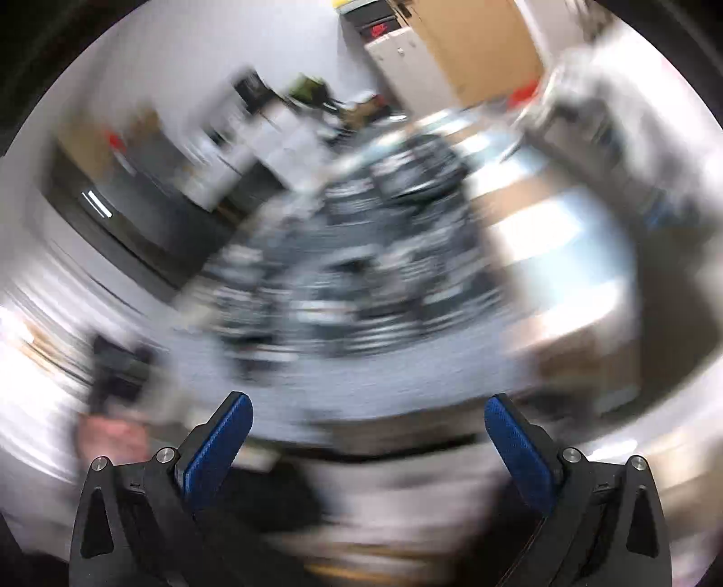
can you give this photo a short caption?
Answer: blurry gripper view of patterned fabric in a cluttered room
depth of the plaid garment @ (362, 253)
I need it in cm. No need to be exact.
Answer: 33
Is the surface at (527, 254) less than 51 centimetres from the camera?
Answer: Yes
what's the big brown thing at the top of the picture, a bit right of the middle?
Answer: it looks like a brown cardboard box or panel.
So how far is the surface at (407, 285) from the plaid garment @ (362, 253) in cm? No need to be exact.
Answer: 8
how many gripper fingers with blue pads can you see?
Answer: there are two of them.
